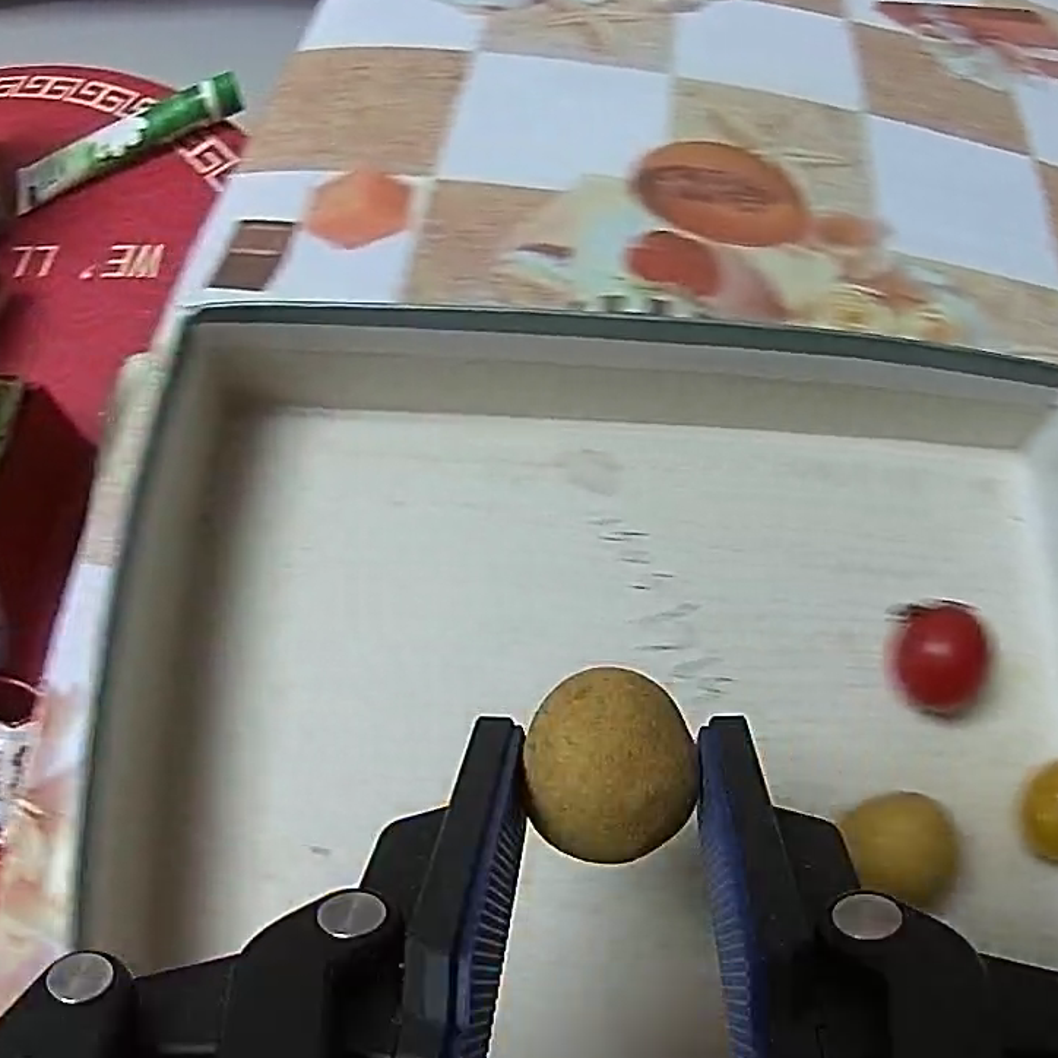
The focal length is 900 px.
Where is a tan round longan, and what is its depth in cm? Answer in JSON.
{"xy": [608, 782], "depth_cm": 10.5}
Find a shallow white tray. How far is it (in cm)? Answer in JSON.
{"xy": [605, 336], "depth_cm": 18.8}
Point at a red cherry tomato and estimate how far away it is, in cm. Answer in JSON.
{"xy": [941, 658], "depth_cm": 17.5}
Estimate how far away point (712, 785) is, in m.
0.106
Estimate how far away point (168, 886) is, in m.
0.153
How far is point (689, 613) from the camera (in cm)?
19.2
